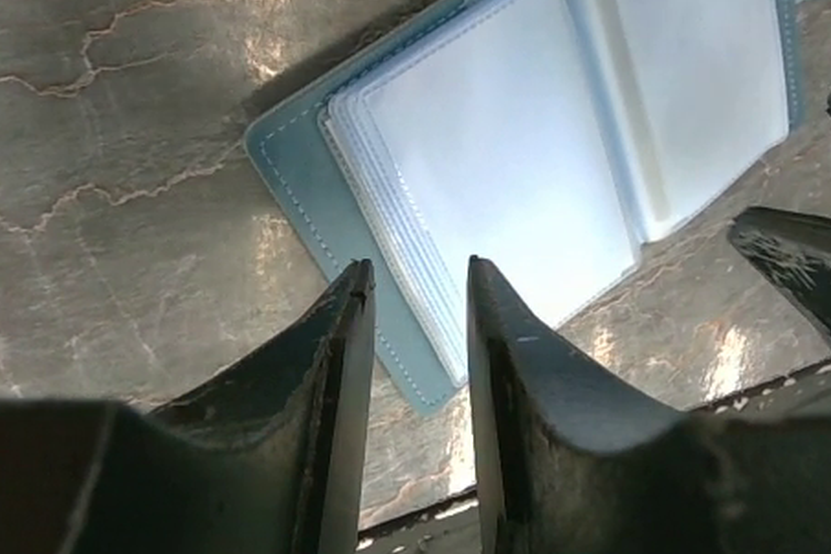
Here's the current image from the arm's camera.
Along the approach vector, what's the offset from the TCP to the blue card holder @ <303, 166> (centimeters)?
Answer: The blue card holder @ <303, 166>: 2.5 centimeters.
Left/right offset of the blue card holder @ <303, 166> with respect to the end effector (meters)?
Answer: For the blue card holder @ <303, 166>: 0.025 meters to the left.
